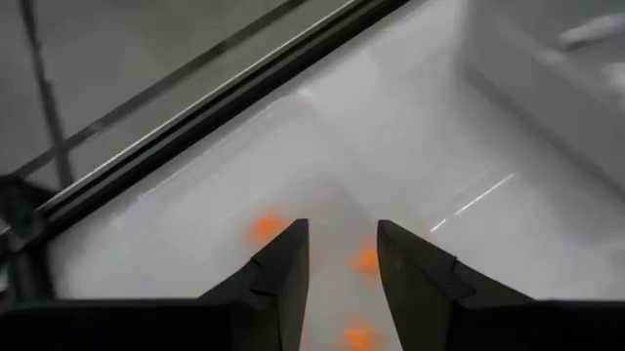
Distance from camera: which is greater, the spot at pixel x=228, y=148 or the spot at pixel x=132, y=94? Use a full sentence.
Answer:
Between the spot at pixel x=132, y=94 and the spot at pixel x=228, y=148, the one that lies farther from the camera is the spot at pixel x=132, y=94.
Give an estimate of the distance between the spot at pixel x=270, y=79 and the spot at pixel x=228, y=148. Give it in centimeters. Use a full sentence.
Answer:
The segment joining the spot at pixel x=270, y=79 and the spot at pixel x=228, y=148 has a length of 6.9 cm.
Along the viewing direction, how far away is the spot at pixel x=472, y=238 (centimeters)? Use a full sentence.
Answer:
The distance between the lens and the spot at pixel x=472, y=238 is 20.3 cm.
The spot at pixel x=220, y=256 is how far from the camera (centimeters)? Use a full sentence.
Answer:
The range from the camera to the spot at pixel x=220, y=256 is 22.9 cm.
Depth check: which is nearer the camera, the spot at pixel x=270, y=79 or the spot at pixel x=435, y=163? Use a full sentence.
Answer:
In the comparison between the spot at pixel x=270, y=79 and the spot at pixel x=435, y=163, the closer to the camera is the spot at pixel x=435, y=163.
